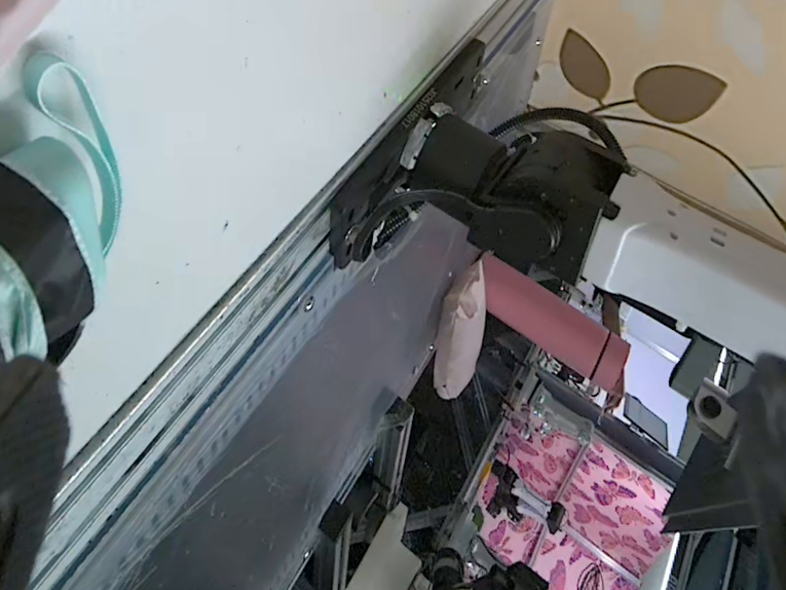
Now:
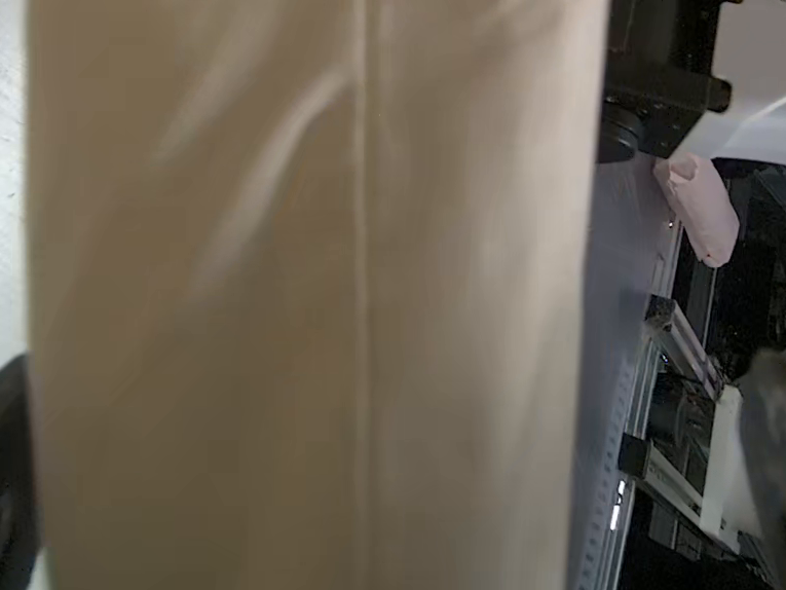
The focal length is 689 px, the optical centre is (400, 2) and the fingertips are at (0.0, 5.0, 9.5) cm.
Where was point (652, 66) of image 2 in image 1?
[577, 183]
